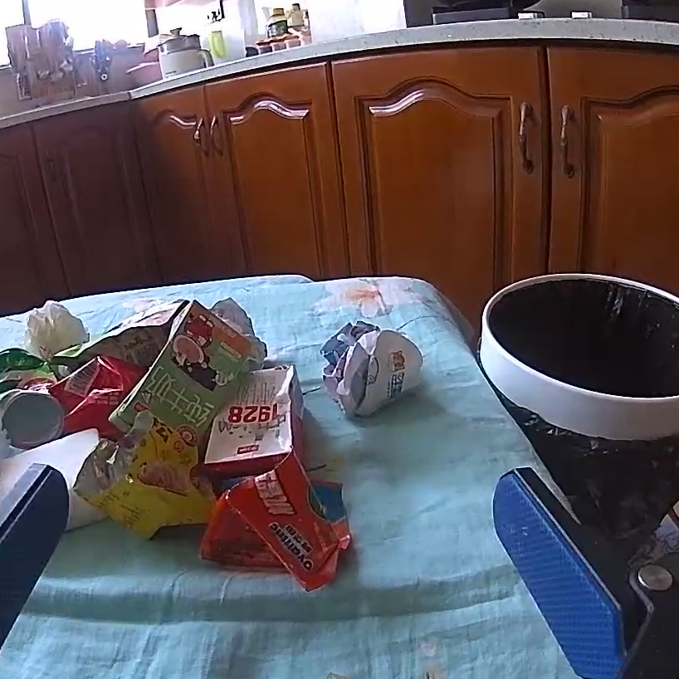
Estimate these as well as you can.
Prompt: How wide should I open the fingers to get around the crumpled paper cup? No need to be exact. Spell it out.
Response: six centimetres

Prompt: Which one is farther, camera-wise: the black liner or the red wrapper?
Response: the black liner

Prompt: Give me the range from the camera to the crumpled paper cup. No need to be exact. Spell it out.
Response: thirty centimetres

